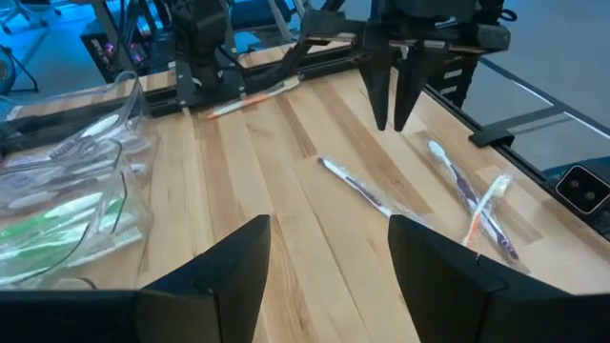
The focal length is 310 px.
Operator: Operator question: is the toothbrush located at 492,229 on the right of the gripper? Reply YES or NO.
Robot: YES
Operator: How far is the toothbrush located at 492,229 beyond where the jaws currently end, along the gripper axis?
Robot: The remaining forward travel before the fingers are even with the toothbrush located at 492,229 is 20.1 cm.
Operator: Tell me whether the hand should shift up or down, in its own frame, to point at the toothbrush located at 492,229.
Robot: In the gripper frame, the vertical direction toward the toothbrush located at 492,229 is down.
